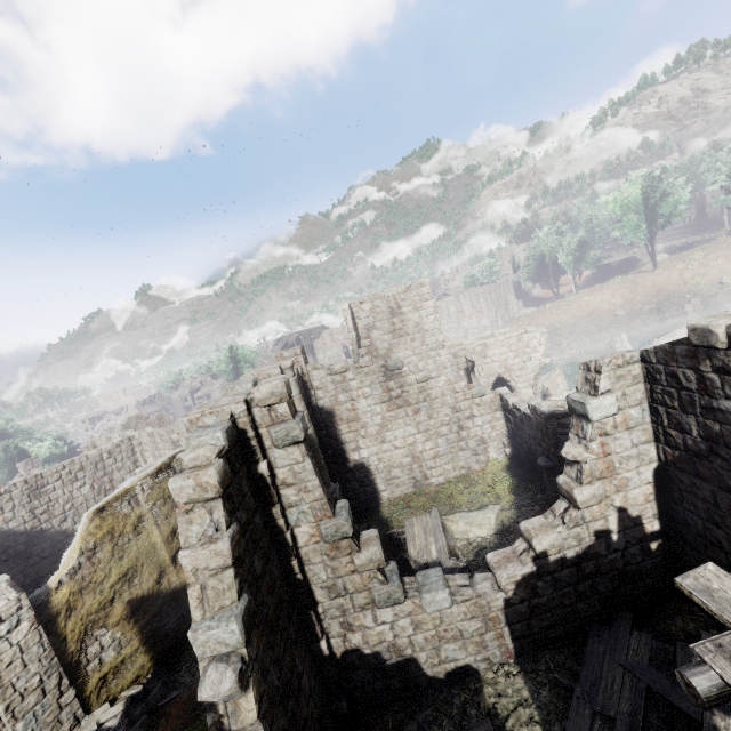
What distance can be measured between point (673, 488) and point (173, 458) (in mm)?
15590

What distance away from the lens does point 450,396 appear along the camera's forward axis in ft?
57.3

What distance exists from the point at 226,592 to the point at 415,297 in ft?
59.7

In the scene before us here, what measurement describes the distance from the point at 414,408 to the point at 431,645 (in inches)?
391

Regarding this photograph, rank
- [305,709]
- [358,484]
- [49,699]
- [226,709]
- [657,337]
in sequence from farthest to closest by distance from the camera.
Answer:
[657,337], [358,484], [49,699], [305,709], [226,709]

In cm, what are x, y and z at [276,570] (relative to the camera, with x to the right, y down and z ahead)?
(-181, 418, 745)

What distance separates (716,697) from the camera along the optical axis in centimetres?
252

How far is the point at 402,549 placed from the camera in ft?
46.1

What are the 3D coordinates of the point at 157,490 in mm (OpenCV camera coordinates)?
(-7534, 4521, 13211)

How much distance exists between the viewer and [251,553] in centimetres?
651

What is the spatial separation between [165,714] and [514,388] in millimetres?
21342

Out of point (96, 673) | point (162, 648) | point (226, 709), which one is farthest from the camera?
point (162, 648)

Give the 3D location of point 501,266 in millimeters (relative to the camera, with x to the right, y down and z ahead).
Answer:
(27238, -19716, 72938)

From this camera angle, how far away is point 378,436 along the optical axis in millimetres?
17500

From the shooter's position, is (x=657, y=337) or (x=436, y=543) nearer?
(x=436, y=543)

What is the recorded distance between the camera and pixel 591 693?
7.43 meters

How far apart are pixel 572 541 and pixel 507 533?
4755 millimetres

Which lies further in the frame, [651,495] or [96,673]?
[96,673]

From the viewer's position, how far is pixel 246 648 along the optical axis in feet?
17.7

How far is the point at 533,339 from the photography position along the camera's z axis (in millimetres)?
22234

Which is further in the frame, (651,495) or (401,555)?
(401,555)

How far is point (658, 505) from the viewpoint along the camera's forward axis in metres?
8.55

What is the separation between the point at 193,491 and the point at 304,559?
3682 millimetres
